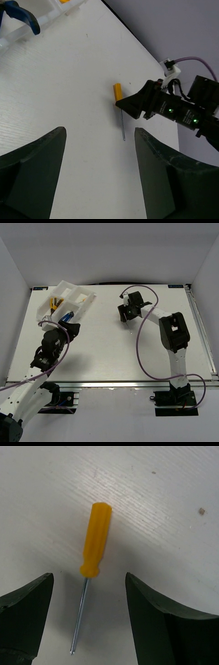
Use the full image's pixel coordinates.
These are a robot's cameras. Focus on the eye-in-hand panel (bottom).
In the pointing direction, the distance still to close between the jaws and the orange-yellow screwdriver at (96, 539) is 1.2 inches.
